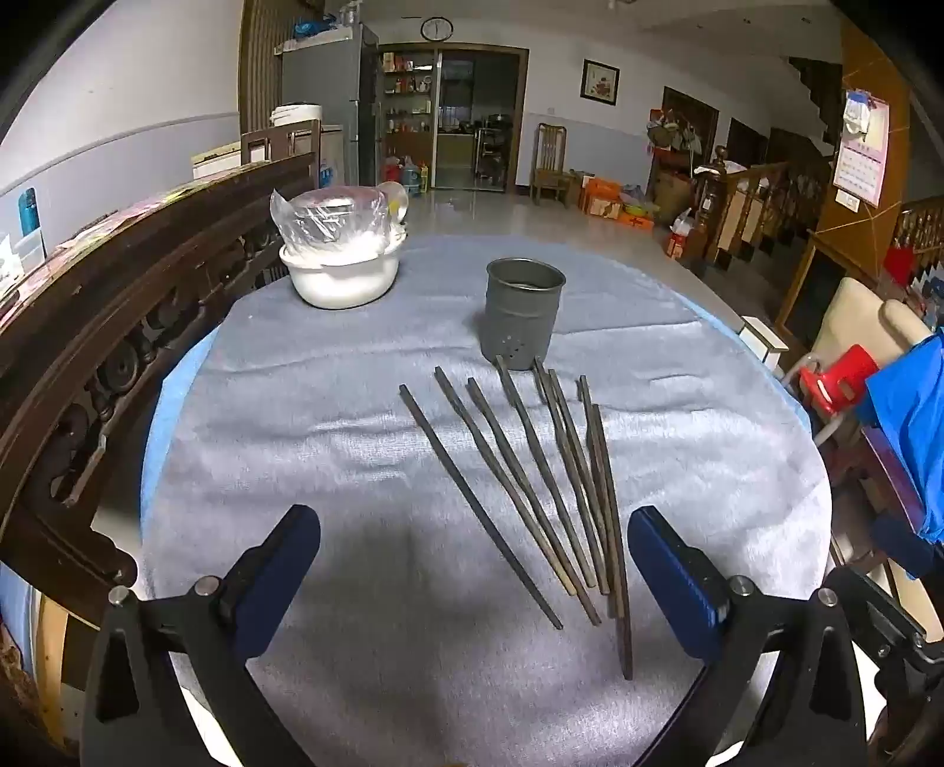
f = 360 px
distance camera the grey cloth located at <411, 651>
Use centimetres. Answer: 18.2 centimetres
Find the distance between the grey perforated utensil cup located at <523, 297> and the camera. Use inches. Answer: 12.7 inches
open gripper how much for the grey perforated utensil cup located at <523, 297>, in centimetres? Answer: 7.1 centimetres
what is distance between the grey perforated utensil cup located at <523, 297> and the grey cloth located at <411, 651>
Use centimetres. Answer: 30.0 centimetres
